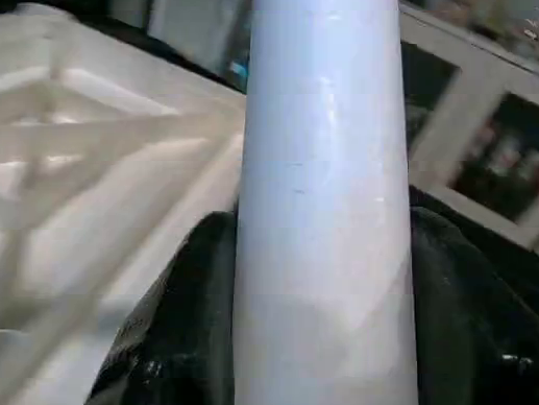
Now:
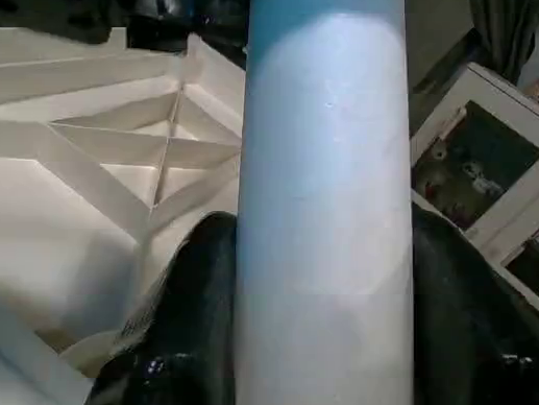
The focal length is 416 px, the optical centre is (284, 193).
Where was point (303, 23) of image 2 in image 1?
out of view
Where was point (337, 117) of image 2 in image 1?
moved
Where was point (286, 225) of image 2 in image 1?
moved
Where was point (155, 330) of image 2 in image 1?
on the gripper
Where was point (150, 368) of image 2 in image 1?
on the gripper
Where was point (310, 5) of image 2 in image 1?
out of view
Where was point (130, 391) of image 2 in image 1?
on the gripper
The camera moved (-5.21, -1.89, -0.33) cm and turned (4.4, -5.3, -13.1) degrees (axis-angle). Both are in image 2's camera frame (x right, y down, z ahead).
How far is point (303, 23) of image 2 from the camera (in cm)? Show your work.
Same point in image 1: out of view, so can't triangulate
Estimated depth: about 9.2 cm
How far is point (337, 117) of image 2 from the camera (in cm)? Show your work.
Same point in image 1: it moved, so can't triangulate
Estimated depth: about 8.6 cm
